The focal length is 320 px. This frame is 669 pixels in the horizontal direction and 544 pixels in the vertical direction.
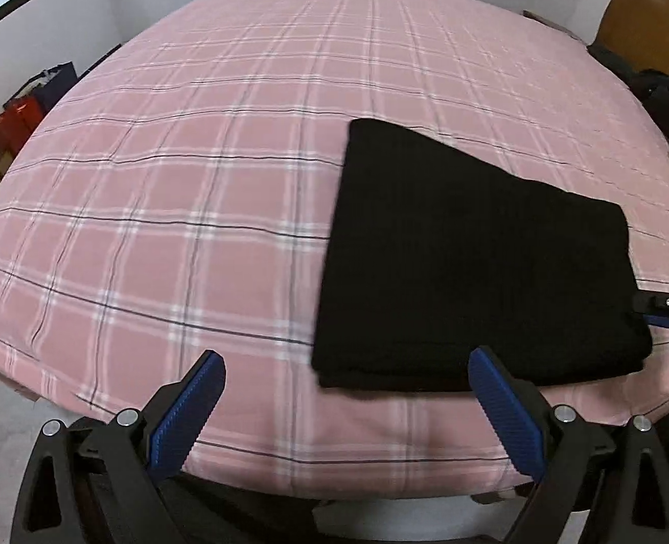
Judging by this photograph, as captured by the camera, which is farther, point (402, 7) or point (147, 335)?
point (402, 7)

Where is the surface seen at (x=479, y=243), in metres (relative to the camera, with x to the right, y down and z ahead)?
(0.128, -0.025, 0.256)

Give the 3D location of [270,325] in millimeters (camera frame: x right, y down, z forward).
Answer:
(-47, 39, 224)

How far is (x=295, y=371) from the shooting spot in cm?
21.1

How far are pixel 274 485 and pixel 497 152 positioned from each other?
41.6 cm

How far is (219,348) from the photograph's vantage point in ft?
0.704

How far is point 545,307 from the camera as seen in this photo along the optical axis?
0.228 meters

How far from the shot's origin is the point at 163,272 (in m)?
0.240

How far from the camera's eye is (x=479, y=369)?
10.6 centimetres

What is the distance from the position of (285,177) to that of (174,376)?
0.203 metres

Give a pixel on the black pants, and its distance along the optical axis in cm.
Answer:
[475,274], 24.2 cm

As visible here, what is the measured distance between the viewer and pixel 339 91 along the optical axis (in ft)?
1.218

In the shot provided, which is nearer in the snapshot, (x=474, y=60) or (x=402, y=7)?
(x=474, y=60)

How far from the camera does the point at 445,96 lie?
1.264 ft

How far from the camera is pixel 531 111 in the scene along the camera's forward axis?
1.305ft

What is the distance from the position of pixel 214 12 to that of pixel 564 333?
40.11 inches

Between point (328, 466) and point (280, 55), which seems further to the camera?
point (280, 55)

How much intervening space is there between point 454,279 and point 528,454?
18.9 centimetres

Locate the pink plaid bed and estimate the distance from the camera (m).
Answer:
(193, 183), 0.285 m

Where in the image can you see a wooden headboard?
[663,30]
